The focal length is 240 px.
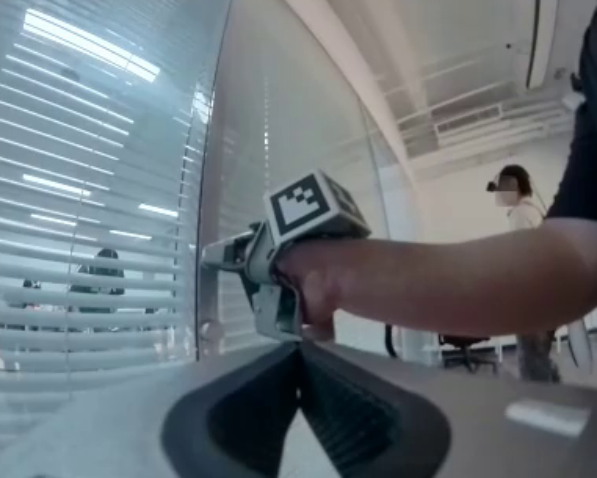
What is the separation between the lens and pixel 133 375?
22.7cm

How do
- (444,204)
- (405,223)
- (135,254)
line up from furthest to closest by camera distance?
(444,204) → (405,223) → (135,254)

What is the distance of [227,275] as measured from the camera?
1.146 feet

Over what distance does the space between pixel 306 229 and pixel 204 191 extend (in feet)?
0.72

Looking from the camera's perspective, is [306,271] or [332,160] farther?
[332,160]

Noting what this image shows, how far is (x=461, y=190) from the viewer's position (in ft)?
9.10

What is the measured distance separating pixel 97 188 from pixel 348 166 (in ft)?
2.72

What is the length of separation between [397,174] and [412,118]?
155.1 cm

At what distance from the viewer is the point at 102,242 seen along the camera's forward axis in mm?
228

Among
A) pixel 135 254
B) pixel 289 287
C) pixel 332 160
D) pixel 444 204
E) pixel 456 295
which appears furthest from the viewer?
pixel 444 204

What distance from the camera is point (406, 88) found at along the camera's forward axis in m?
2.32

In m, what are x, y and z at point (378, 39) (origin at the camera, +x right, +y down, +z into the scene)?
(0.791, -1.865, 1.771)

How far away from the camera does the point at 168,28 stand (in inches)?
12.68

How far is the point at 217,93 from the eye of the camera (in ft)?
1.31

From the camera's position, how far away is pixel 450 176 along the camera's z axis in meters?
2.87

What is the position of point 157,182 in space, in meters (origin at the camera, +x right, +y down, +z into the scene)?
(-0.198, -0.078, 0.294)

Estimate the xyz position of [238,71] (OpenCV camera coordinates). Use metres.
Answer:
(-0.134, -0.390, 0.464)

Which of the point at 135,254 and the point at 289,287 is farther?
the point at 135,254

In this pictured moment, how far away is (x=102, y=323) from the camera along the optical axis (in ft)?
0.69

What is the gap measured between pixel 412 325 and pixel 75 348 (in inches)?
13.34

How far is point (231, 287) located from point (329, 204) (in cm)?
22.5

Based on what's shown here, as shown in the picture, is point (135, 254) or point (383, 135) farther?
point (383, 135)

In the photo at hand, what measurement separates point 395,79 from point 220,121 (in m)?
2.67
